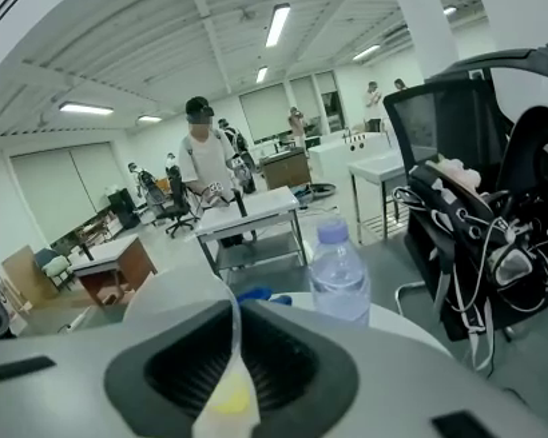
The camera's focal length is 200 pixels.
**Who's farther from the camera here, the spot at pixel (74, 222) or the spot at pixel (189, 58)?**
spot at pixel (74, 222)

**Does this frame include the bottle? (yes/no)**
Yes.

